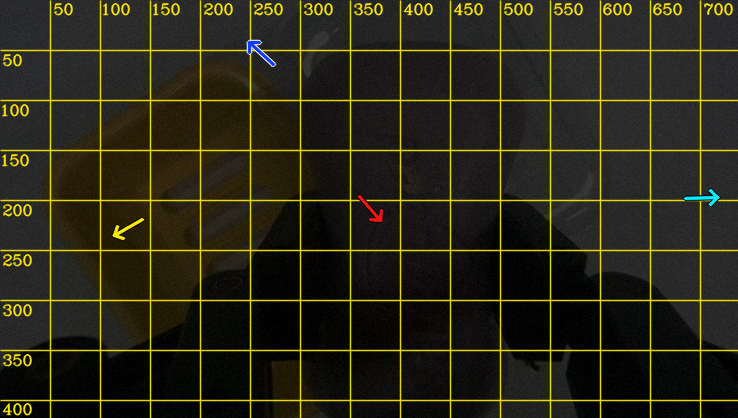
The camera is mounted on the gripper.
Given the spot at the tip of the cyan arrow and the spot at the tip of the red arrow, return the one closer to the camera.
The spot at the tip of the red arrow.
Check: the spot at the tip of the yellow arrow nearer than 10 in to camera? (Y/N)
Y.
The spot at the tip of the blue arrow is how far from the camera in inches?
Roughly 6.2 in.
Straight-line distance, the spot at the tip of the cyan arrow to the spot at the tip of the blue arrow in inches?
Roughly 8.3 in.
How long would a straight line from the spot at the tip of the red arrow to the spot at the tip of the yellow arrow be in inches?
Roughly 5.0 in.
